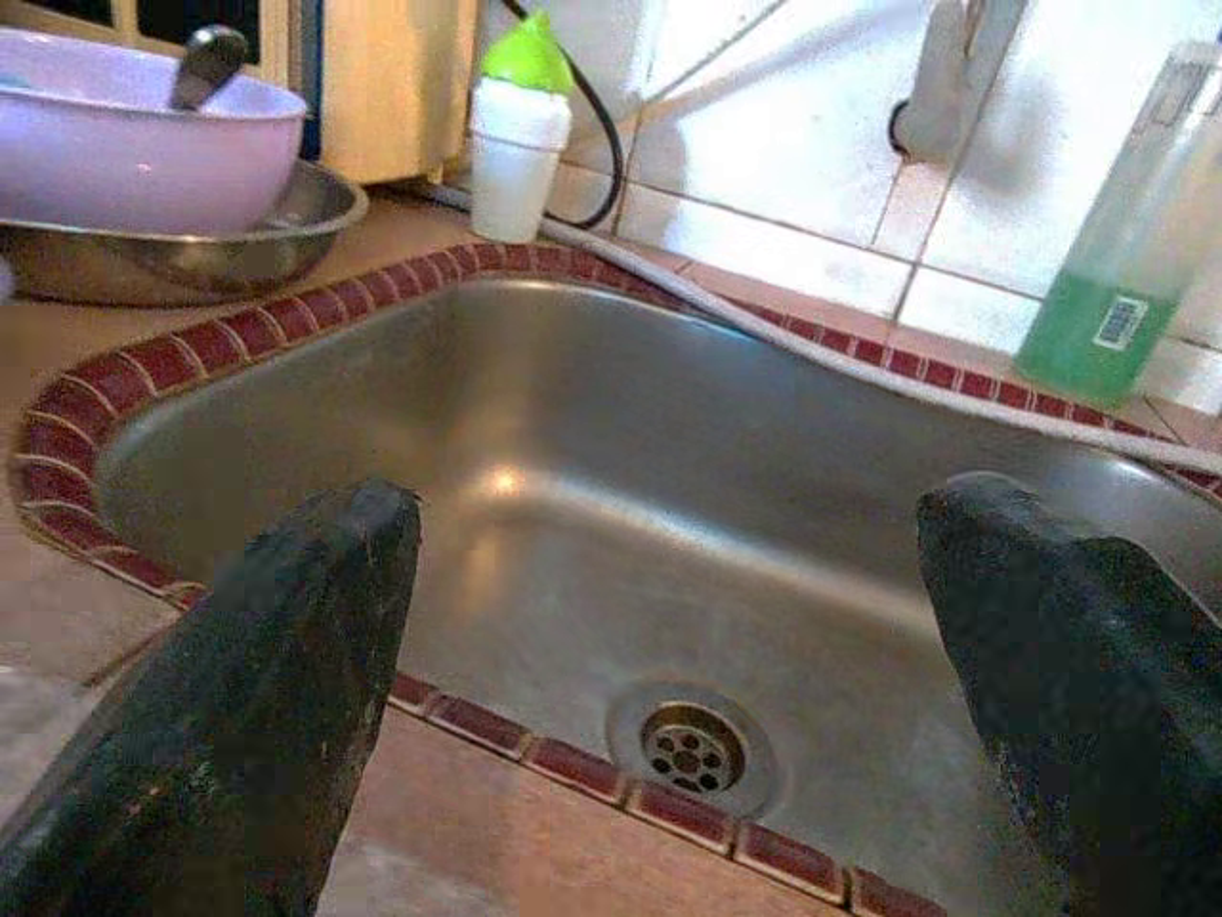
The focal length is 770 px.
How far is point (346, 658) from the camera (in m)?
0.07
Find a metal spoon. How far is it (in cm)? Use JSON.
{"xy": [214, 56], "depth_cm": 22.0}
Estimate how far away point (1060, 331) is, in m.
0.41
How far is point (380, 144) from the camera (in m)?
0.40
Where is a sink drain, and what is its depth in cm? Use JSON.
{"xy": [676, 734], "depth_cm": 36.3}
